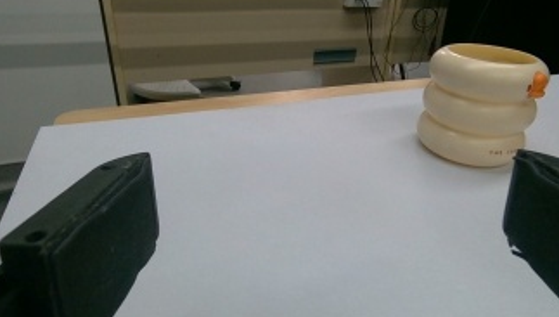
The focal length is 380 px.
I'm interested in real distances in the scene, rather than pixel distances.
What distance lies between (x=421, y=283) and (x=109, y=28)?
4.476ft

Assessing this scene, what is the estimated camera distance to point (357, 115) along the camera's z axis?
459mm

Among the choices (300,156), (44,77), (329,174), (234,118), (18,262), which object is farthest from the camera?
(44,77)

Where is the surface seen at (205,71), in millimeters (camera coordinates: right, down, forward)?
(-297, -347, 1500)

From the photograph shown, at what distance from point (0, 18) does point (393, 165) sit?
134.7cm

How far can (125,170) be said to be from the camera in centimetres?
8.0

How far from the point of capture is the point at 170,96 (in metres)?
1.936

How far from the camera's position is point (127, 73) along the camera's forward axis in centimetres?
140.0

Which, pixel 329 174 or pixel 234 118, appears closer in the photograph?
pixel 329 174

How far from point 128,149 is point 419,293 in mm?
280

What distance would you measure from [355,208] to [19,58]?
4.465 ft

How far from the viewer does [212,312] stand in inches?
8.16

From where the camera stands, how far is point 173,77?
4.819 feet

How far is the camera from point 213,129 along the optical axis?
16.15 inches

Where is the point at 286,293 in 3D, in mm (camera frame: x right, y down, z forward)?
(4, 78, 220)

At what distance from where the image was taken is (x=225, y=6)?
1.381m

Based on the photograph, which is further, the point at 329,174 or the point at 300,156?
the point at 300,156

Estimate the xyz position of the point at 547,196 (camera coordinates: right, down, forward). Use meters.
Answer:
(0.057, 0.008, 0.078)

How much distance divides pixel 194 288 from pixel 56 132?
0.265m

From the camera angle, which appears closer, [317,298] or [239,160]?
[317,298]

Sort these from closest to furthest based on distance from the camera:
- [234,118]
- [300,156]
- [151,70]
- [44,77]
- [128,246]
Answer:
1. [128,246]
2. [300,156]
3. [234,118]
4. [44,77]
5. [151,70]

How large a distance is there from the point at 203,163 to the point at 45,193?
0.124 meters

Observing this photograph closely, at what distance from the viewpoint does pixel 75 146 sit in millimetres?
365
